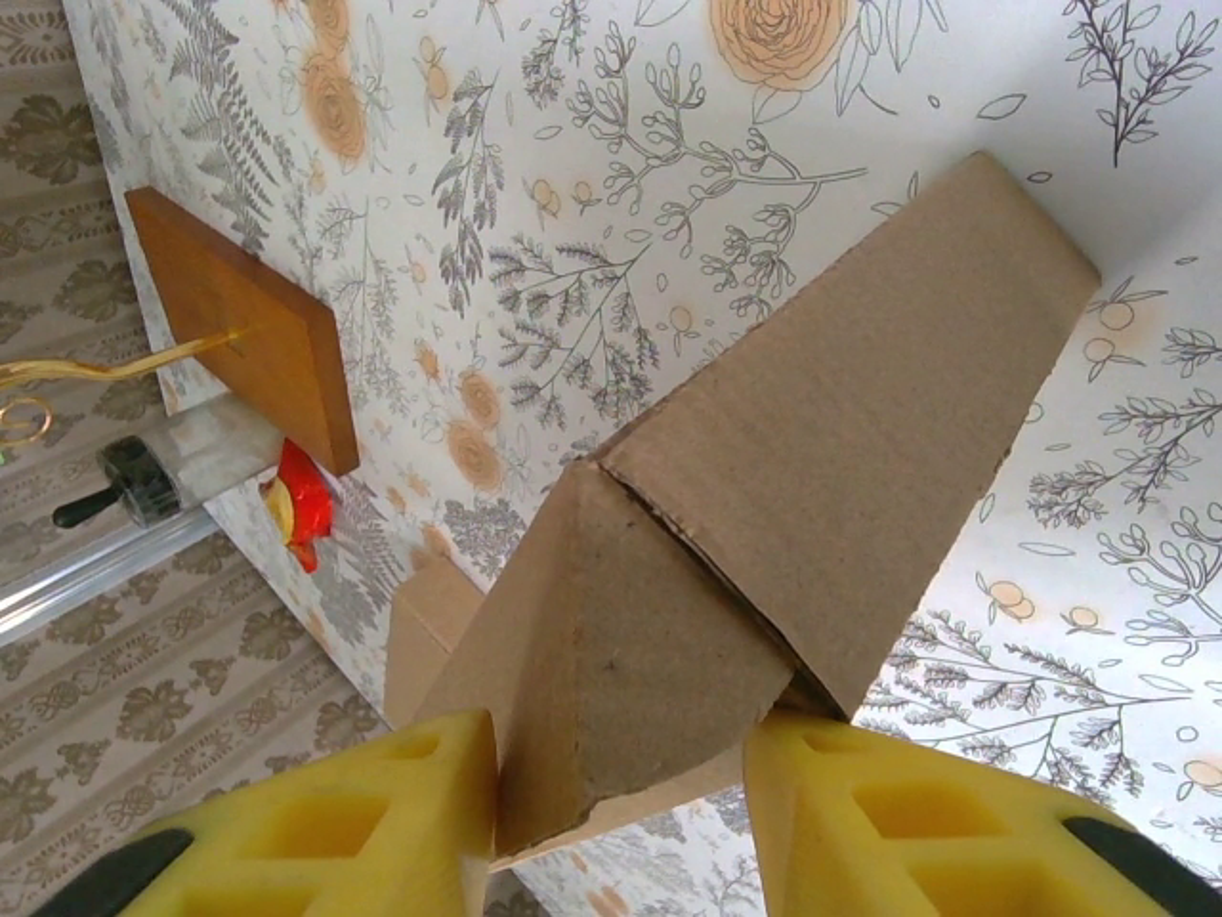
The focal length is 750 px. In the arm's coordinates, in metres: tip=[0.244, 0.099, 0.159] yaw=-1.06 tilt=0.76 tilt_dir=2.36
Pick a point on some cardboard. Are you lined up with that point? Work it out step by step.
Cardboard: pixel (745, 553)
Where the gripper would land if lowered vertically: (626, 742)
Gap right in the picture ≈ 0.005 m
Gap up in the picture ≈ 0.026 m
Picture right, in the arm's axes = (cos(yaw), sin(yaw)) = (cos(-1.06), sin(-1.06)) = (0.489, -0.872)
Picture up, in the arm's axes = (-sin(yaw), cos(yaw)) = (0.872, 0.489)
Move = gap right × picture right + gap up × picture up = 0.005 × (0.489, -0.872) + 0.026 × (0.872, 0.489) = (0.025, 0.008) m
Target = tip + move = (0.244, 0.099) + (0.025, 0.008) = (0.269, 0.107) m
Length of the move = √(0.025² + 0.008²) = 0.026 m
Lined up (within 0.02 m)? 0.026 ≥ 0.02, so no
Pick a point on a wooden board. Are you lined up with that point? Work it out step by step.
Wooden board: pixel (281, 367)
Where the gripper would land if lowered vertically: (626, 742)
Gap right in the picture ≈ -0.388 m
Gap up in the picture ≈ -0.138 m (as if seen from straight overhead; perspective puts the point's pixel above the landing spot)
Picture right, in the arm's axes = (cos(yaw), sin(yaw)) = (cos(-1.06), sin(-1.06)) = (0.489, -0.872)
Picture up, in the arm's axes = (-sin(yaw), cos(yaw)) = (0.872, 0.489)
Move = gap right × picture right + gap up × picture up = -0.388 × (0.489, -0.872) + (-0.138) × (0.872, 0.489) = (-0.310, 0.271) m
Target = tip + move = (0.244, 0.099) + (-0.310, 0.271) = (-0.066, 0.370) m
Length of the move = √((-0.310)² + 0.271²) = 0.412 m
Lined up (within 0.02 m)? 0.412 ≥ 0.02, so no
